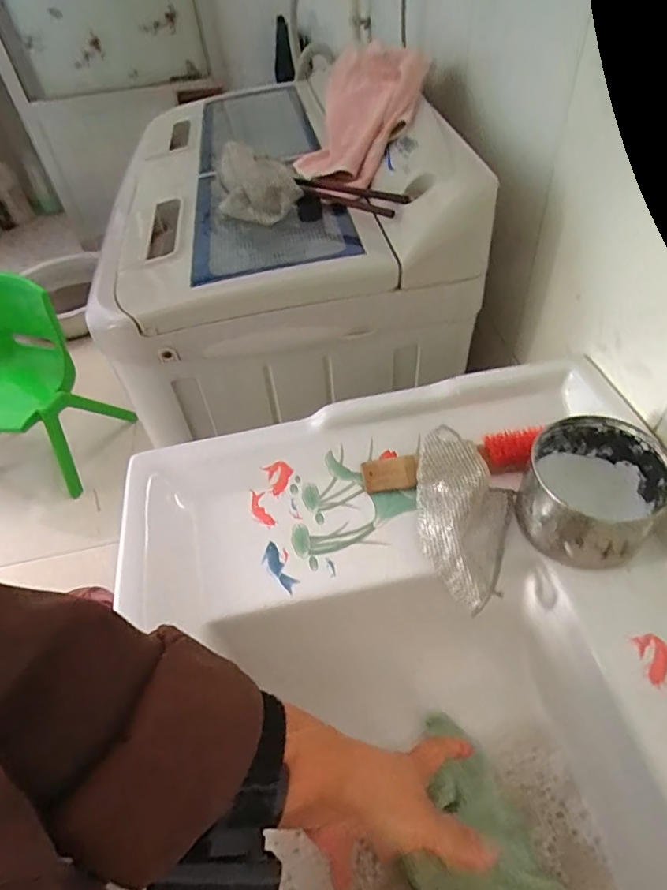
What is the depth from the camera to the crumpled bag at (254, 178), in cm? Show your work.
Edge pixels: (221, 188), (301, 189)
True size across the view ≈ 9.2 cm
Size in the image = √((301 − 221)² + (189 − 188)²) = 80 px
Focal length ≈ 510 px
Depth = focal length × true size ÷ size in the image = 510 × 9.2 ÷ 80 = 58.6 cm
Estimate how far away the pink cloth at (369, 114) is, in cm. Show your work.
Edge pixels: (390, 47), (338, 181)
True size across the view ≈ 18.0 cm
Size in the image = √((390 − 338)² + (181 − 47)²) = 144 px
Depth = focal length × true size ÷ size in the image = 510 × 18.0 ÷ 144 = 63.8 cm
